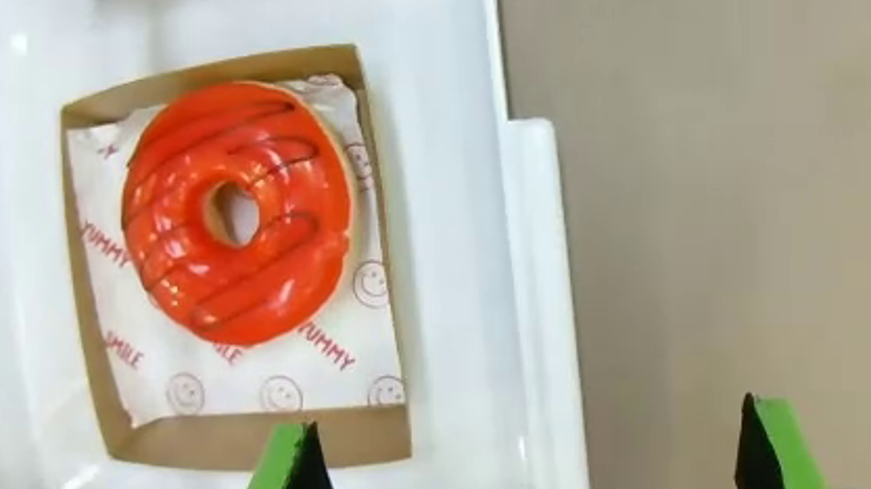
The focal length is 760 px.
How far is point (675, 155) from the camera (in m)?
0.267
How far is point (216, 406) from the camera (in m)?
0.292
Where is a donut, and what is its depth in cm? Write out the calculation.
Position in the image: (245, 136)
Endpoints: (198, 90), (279, 334)
Size in the image = √((279 − 198)² + (334 − 90)²) = 257 px
Actual size ≈ 9.1 cm
Distance = focal length × actual size / size in the image = 760 × 9.1 / 257 = 26.9 cm
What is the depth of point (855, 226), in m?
0.256
